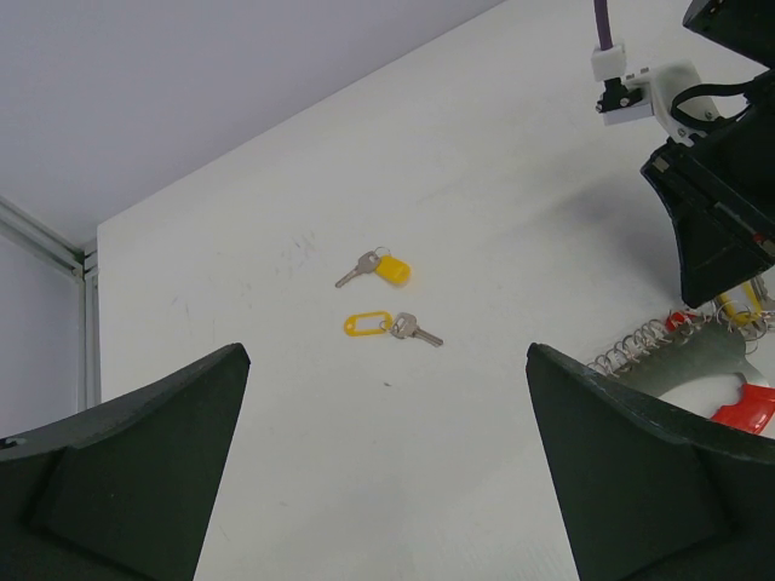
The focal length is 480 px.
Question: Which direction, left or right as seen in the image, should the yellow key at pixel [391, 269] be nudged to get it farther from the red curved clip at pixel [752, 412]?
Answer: Left.

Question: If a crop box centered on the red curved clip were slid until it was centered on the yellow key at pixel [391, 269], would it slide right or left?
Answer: Left.

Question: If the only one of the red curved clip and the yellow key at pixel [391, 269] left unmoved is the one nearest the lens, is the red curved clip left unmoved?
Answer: Yes.

